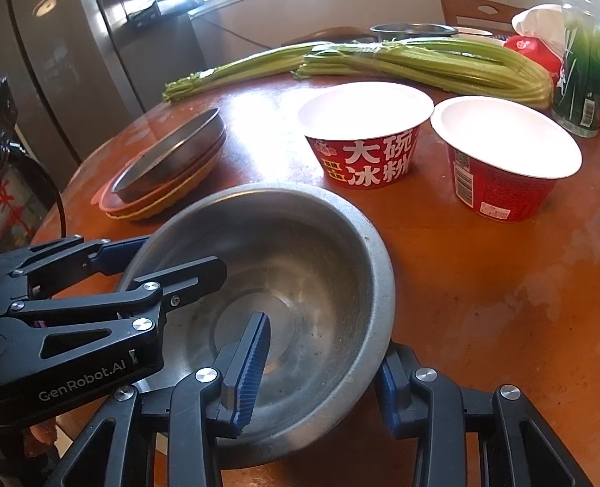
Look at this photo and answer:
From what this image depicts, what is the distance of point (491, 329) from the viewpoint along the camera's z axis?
115 millimetres

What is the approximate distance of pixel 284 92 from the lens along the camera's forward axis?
0.400 metres

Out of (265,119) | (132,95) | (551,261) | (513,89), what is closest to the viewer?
(551,261)

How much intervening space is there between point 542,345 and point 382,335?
9.8 centimetres

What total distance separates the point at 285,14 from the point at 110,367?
145.1 cm

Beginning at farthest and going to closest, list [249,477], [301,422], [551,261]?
1. [551,261]
2. [249,477]
3. [301,422]

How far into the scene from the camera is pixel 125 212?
0.701 feet

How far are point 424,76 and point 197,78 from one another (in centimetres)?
48.1

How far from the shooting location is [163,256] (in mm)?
155

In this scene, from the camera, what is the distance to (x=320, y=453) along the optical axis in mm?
101

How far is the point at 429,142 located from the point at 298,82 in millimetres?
289

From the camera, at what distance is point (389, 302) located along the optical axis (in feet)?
0.322

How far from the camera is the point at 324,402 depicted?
79mm

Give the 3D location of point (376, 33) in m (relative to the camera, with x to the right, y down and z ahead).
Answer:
(0.133, -0.387, 0.405)

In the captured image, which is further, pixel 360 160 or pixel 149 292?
pixel 360 160

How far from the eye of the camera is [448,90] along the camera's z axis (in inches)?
11.48

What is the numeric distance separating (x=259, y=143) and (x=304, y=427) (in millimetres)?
279

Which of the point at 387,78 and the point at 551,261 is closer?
the point at 551,261

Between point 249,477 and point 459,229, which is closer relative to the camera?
point 249,477

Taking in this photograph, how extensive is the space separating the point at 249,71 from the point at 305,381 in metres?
0.569

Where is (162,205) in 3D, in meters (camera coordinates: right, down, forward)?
(-0.118, -0.032, 0.223)

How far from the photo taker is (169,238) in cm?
15.7

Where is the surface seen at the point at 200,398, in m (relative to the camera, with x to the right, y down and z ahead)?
(-0.029, 0.043, 0.068)
